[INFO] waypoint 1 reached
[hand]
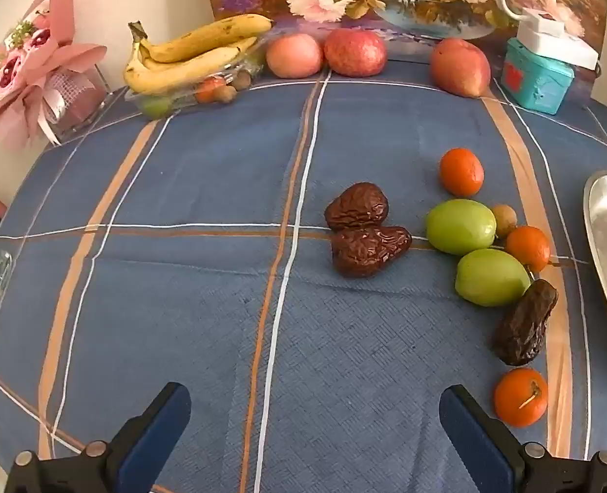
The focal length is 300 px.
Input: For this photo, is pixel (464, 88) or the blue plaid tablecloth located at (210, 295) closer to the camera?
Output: blue plaid tablecloth located at (210, 295)
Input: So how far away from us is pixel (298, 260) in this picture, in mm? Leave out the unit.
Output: 208
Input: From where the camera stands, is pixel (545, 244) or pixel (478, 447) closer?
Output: pixel (478, 447)
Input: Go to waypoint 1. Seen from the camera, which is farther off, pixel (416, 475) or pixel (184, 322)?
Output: pixel (184, 322)
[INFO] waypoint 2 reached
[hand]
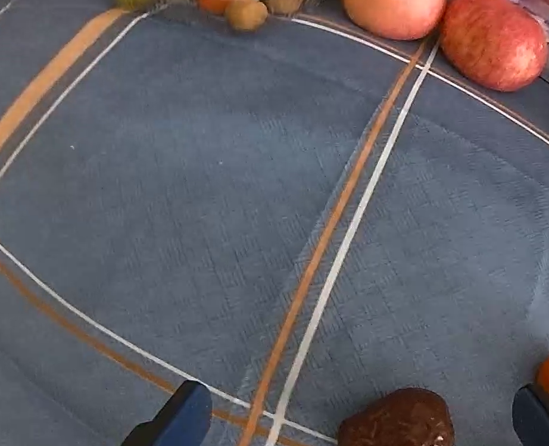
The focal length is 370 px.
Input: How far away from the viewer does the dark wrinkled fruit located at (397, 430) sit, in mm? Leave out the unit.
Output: 106
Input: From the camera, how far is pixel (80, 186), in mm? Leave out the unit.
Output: 169
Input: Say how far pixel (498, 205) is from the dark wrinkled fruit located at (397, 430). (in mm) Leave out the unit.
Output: 131
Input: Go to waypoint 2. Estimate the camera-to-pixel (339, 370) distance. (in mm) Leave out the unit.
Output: 136
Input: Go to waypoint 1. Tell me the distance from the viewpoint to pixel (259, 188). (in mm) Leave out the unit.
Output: 250
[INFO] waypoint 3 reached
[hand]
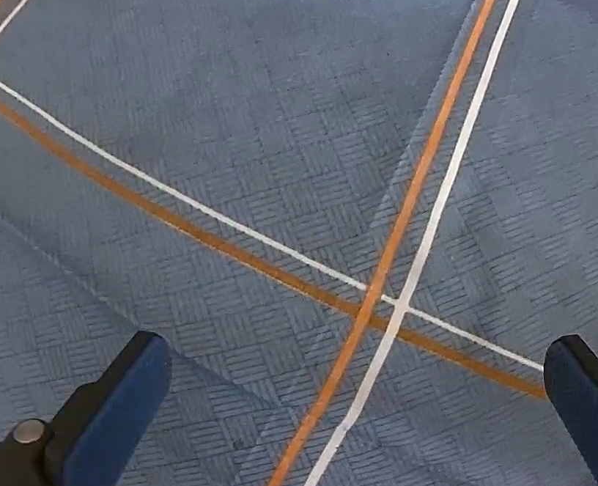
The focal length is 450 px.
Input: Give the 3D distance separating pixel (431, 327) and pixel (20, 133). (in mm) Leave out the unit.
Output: 160
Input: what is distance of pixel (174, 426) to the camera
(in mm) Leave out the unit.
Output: 126
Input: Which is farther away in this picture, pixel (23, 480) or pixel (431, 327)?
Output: pixel (431, 327)
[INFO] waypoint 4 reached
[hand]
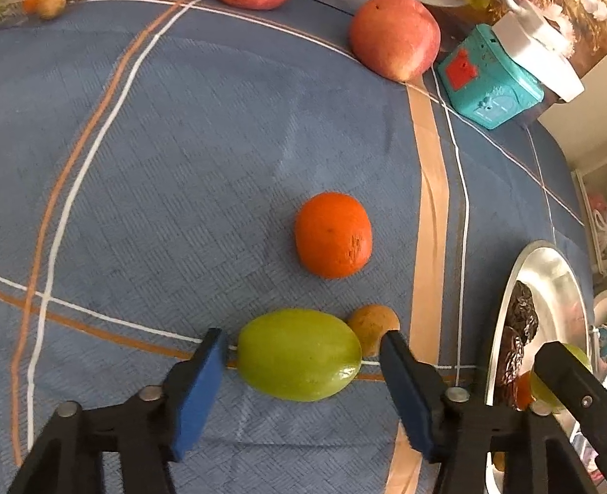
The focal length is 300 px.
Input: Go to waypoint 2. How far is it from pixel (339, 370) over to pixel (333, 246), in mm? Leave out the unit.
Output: 53
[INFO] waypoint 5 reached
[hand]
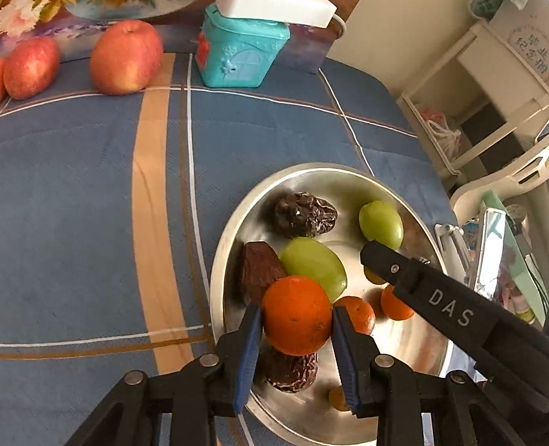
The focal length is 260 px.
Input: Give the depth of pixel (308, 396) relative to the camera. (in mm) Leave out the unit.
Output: 150
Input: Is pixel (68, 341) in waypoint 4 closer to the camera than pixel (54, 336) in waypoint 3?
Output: Yes.
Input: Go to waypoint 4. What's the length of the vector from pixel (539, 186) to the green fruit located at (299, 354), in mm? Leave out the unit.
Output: 365
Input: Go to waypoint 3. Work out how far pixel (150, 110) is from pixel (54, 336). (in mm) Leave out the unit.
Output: 83
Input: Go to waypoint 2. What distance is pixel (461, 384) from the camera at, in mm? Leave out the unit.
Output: 133
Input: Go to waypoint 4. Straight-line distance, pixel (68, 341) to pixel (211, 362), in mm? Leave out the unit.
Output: 71
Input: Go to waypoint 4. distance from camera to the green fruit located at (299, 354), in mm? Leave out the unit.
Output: 105
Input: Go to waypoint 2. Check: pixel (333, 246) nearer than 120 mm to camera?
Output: No.
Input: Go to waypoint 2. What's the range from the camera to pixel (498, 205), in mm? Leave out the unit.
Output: 169
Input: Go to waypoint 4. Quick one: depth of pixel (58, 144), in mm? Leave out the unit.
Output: 114
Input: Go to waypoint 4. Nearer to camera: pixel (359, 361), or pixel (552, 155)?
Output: pixel (359, 361)
